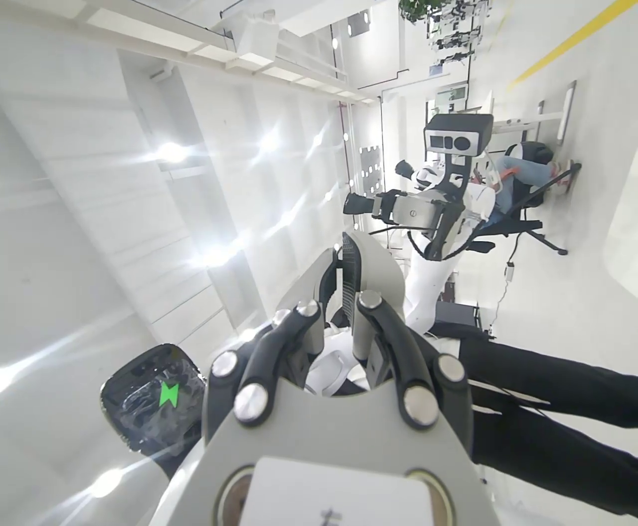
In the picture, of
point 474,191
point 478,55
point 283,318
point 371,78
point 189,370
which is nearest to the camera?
point 283,318

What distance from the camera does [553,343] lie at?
2014 mm

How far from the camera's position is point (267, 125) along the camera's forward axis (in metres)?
5.135

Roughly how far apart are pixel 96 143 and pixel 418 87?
701.1cm

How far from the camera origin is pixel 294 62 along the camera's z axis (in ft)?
17.625

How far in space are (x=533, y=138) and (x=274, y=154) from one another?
474.2 centimetres

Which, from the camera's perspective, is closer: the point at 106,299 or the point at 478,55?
the point at 106,299

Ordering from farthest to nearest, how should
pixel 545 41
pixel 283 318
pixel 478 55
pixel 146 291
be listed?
pixel 478 55
pixel 146 291
pixel 545 41
pixel 283 318

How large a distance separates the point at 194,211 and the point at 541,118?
17.351 feet

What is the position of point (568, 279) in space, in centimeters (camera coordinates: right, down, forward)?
(190.5, 27.6, 183.4)

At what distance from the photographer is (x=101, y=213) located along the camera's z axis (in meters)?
3.306

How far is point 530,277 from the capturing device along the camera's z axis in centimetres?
257.5

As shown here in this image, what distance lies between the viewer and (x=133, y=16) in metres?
3.153

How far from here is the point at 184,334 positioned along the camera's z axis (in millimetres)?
4219

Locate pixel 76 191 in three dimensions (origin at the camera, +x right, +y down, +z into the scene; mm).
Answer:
(-3672, -767, 3101)

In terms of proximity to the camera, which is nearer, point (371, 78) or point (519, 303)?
point (519, 303)

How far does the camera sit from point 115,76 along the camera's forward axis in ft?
11.127

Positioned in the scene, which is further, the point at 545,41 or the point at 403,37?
the point at 403,37

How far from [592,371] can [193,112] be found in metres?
5.643

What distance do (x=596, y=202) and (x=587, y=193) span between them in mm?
158

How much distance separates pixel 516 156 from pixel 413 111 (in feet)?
16.233

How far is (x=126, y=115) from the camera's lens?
138.08 inches

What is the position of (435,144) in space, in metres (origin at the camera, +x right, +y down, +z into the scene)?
(0.117, -0.122, 0.266)
